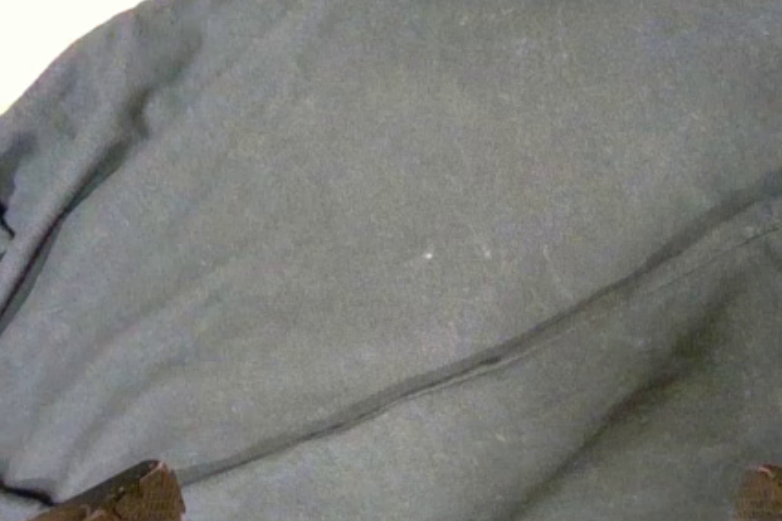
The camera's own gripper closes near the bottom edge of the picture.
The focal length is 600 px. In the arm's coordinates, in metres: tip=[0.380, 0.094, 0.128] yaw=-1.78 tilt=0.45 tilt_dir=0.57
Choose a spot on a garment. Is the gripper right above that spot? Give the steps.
Garment: pixel (428, 241)
Where the gripper would land: (578, 333)
Offset right in the image ≈ -0.060 m
Offset up in the image ≈ 0.033 m
Image right, in the arm's axes = (cos(yaw), sin(yaw)) = (cos(-1.78), sin(-1.78)) = (-0.208, -0.978)
Image up, in the arm's axes = (-sin(yaw), cos(yaw)) = (0.978, -0.208)
Move = offset right × image right + offset up × image up = -0.060 × (-0.208, -0.978) + 0.033 × (0.978, -0.208) = (0.045, 0.052) m
New position = tip + move = (0.380, 0.094) + (0.045, 0.052) = (0.425, 0.146) m
Length of the move = √(0.045² + 0.052²) = 0.069 m
Lined up (within 0.02 m)? 0.069 ≥ 0.02, so no
